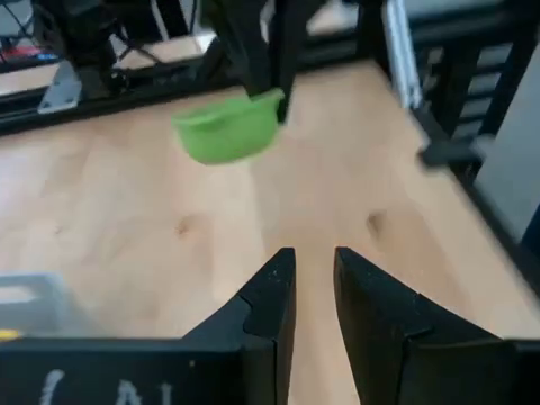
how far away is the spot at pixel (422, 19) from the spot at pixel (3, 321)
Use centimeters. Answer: Roughly 57.9 centimeters in a straight line.
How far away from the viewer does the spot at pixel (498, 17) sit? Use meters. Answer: 0.477 meters, roughly.
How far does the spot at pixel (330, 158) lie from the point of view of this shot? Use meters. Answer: It's 0.375 meters away.
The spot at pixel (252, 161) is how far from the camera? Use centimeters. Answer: Somewhere near 39.0 centimeters.
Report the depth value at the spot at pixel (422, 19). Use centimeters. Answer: The camera is 50.0 centimeters from the spot at pixel (422, 19).
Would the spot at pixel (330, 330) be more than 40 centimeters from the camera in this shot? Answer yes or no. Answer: No
